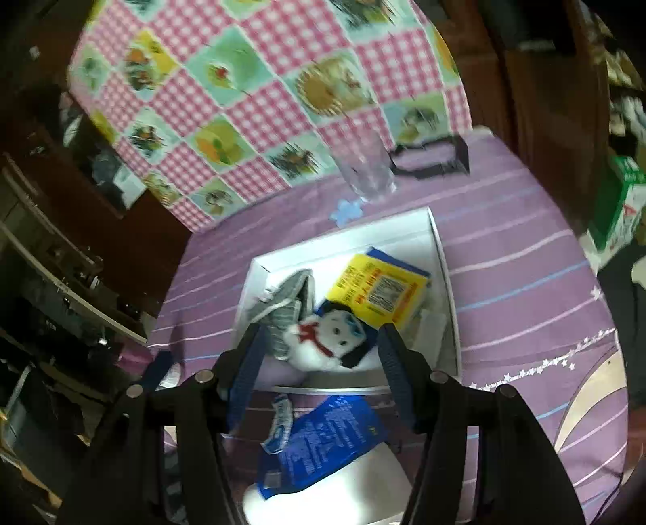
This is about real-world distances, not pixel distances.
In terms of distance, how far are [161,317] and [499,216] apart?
73.1 centimetres

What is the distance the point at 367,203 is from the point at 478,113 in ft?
1.011

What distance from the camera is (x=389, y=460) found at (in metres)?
0.150

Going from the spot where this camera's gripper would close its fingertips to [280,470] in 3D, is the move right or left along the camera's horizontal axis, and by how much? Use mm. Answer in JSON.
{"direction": "left", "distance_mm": 37}

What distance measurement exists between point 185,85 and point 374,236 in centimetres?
41.2

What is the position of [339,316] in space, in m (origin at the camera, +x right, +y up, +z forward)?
(0.019, -0.050, 0.242)

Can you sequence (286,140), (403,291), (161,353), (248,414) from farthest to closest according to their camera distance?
1. (286,140)
2. (248,414)
3. (403,291)
4. (161,353)

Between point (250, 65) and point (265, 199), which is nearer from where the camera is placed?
point (250, 65)

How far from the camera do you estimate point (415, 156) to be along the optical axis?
39.4cm

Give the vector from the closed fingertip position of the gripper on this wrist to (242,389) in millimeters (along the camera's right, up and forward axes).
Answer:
(-30, -9, -49)

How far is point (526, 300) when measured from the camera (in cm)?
18.2

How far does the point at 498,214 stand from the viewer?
0.250 m

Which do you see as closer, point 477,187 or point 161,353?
point 161,353

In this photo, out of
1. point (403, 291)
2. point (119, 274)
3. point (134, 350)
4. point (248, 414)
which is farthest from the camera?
point (119, 274)

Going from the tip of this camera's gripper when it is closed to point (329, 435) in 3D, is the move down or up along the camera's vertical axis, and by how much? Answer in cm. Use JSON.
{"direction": "down", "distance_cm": 11.4}

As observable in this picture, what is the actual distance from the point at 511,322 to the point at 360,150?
28.8 cm

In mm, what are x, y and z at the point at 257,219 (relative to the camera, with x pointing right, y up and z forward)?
(-142, 108, 547)

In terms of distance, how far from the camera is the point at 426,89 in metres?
0.313

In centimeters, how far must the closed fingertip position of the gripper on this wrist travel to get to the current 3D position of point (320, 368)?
11.6

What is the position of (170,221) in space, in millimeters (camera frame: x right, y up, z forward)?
(-474, 141, 678)

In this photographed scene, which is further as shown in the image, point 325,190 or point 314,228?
point 325,190

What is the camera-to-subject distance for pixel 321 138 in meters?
0.427

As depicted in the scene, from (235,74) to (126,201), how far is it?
655 mm

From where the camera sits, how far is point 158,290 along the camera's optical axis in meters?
1.089

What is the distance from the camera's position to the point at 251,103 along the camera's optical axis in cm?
34.8

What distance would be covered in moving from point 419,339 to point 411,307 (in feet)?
0.104

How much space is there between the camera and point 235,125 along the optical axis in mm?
390
